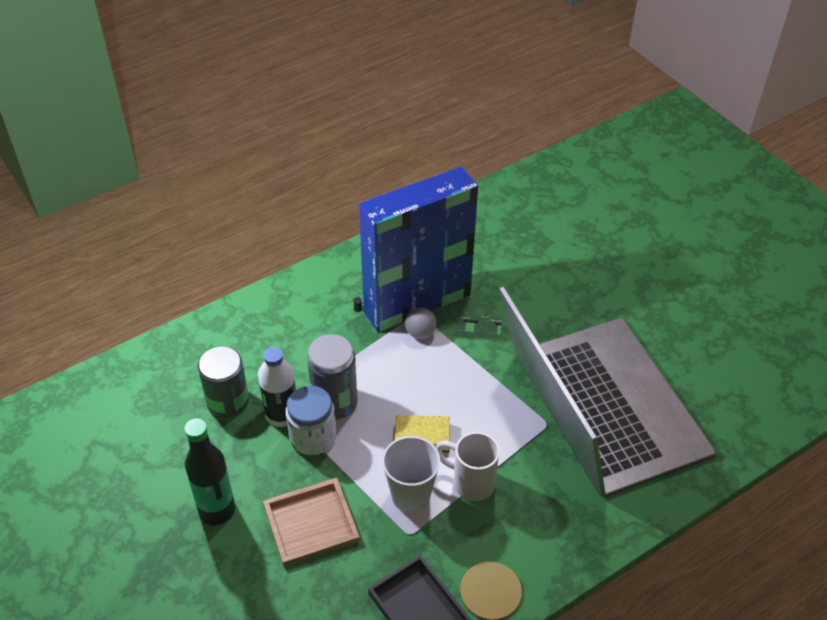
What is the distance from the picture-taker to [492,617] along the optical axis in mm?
1586

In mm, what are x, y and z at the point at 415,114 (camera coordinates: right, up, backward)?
(7, 651, -3540)

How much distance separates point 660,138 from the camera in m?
2.312

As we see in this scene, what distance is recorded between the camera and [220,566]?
164.2cm

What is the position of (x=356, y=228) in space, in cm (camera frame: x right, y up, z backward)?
(-17.2, 24.5, -319.0)

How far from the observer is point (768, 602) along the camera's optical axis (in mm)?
2416

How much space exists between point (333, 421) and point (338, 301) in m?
0.322

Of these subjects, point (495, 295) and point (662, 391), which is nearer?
point (662, 391)

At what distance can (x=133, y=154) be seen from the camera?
133.89 inches

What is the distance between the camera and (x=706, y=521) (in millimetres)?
2551

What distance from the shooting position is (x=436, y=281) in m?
1.927

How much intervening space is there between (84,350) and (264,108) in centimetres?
110.9

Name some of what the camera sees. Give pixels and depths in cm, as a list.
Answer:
- ball (420, 323): 189.5 cm
- jar (311, 420): 169.8 cm

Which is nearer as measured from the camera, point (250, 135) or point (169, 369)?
point (169, 369)

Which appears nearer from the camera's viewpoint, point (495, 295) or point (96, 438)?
point (96, 438)

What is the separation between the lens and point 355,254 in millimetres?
2078

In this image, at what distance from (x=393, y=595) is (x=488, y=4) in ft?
9.345

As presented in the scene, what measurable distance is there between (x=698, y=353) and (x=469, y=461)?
489 millimetres
